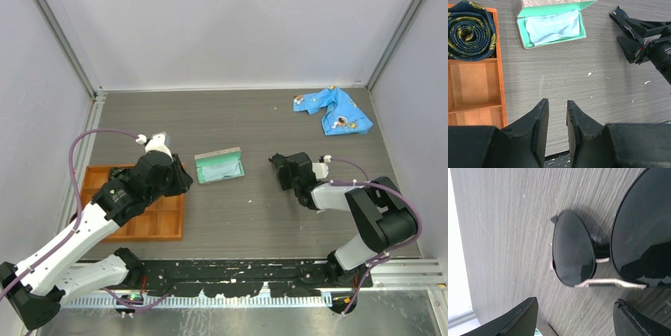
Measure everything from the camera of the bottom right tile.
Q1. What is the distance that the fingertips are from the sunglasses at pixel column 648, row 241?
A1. Estimated at 0.074 meters.

